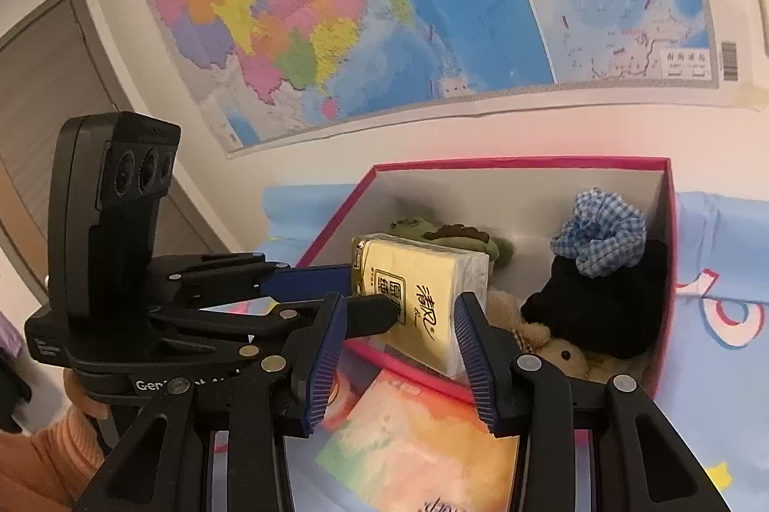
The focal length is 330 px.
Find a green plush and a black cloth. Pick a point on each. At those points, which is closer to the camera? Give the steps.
Green plush: at (418, 230), depth ≈ 30.1 cm
Black cloth: at (614, 314), depth ≈ 16.5 cm
Depths: 16.5 < 30.1
Closer: black cloth
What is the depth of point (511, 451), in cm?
13.4
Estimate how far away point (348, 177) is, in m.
0.483
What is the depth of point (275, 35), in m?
0.353
